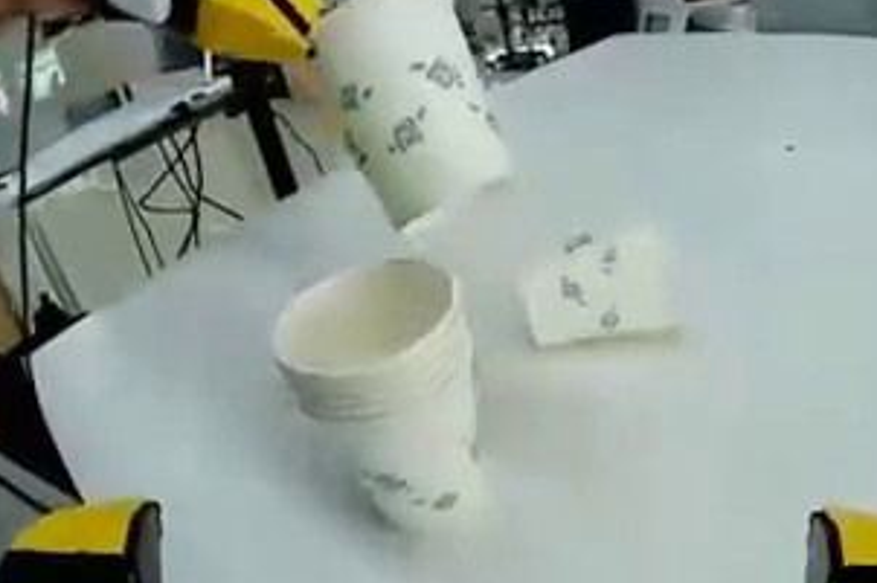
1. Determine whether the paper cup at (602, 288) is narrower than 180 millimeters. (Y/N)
Y
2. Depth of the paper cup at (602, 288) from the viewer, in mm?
Its depth is about 349 millimeters.
